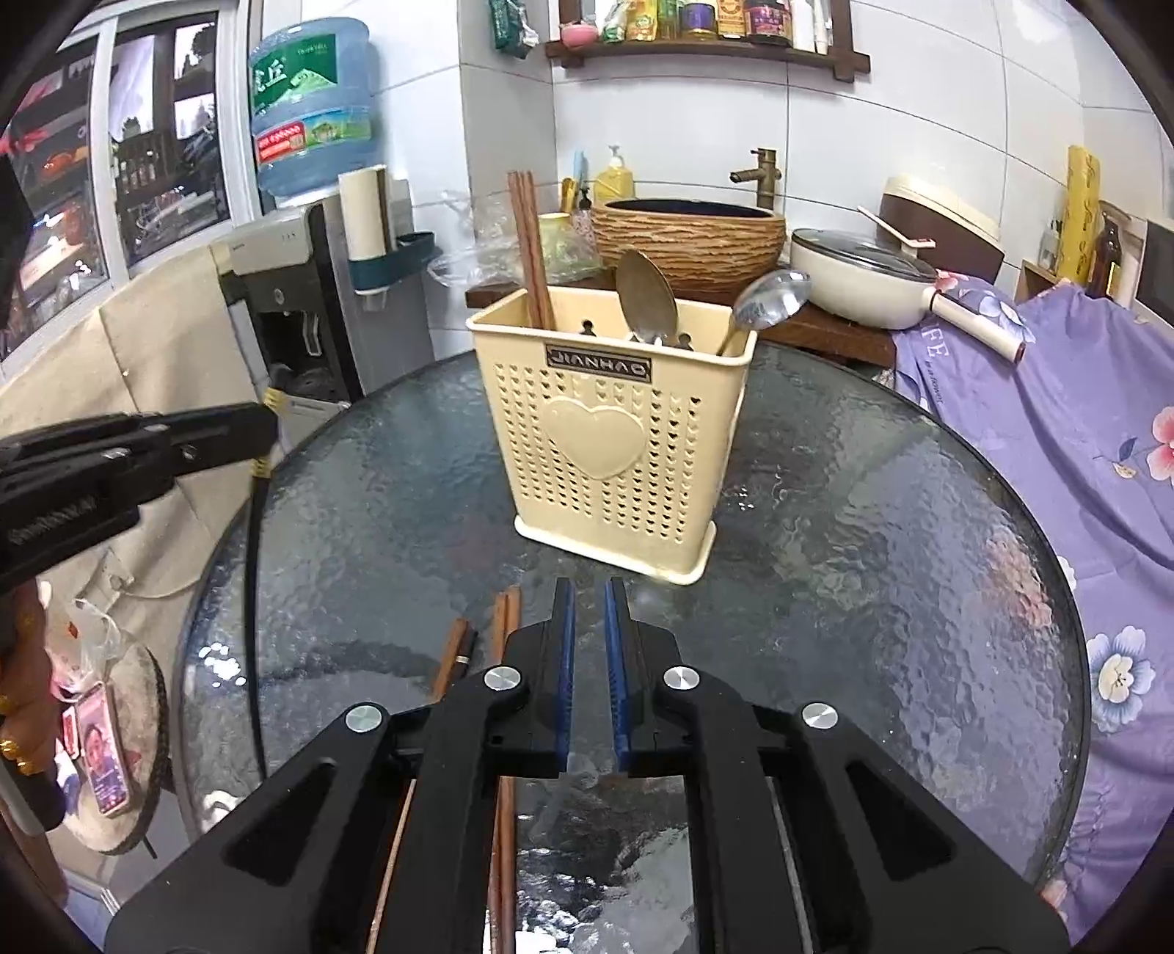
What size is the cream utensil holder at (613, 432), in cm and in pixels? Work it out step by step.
Physical size ≈ 16.5 cm
Edge pixels: (565, 549), (618, 301)
Size in the image = √((618 - 565)² + (549 - 301)²) = 254 px
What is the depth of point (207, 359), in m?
0.72
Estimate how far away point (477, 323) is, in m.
0.22
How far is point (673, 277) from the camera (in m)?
0.72
